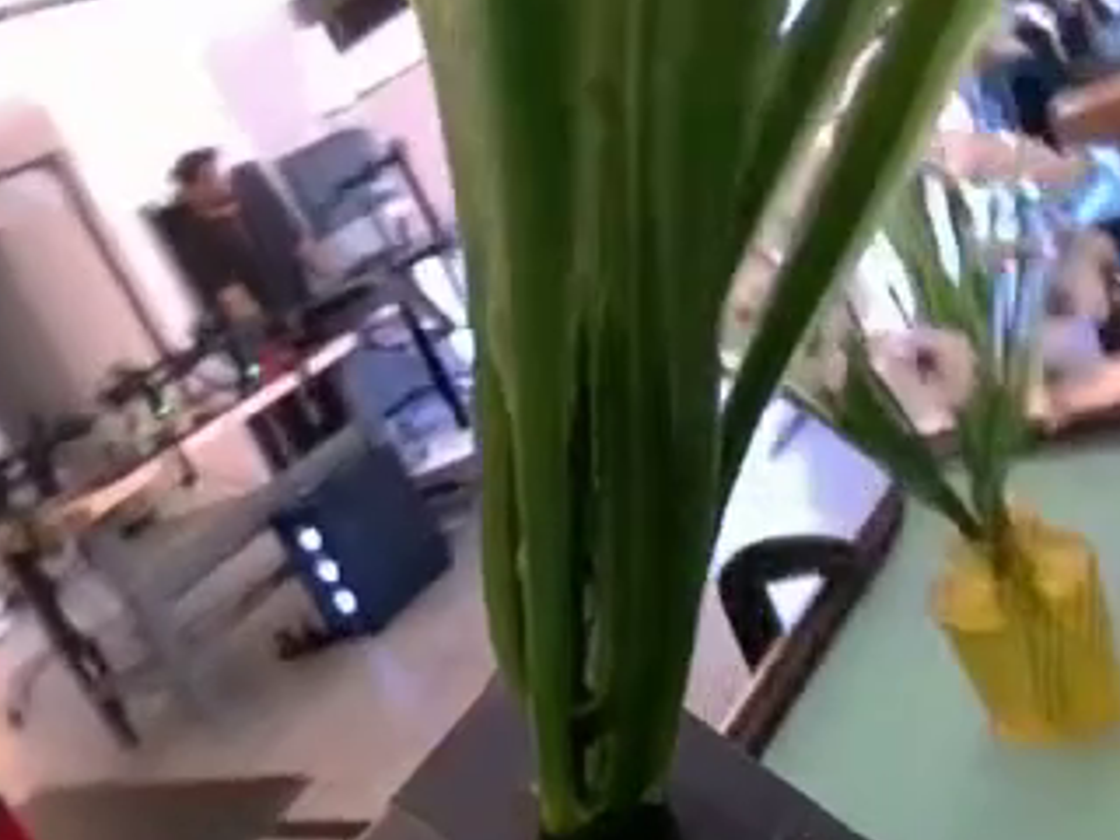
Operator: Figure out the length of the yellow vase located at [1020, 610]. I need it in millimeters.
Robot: 93
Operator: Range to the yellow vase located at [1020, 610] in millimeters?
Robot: 493
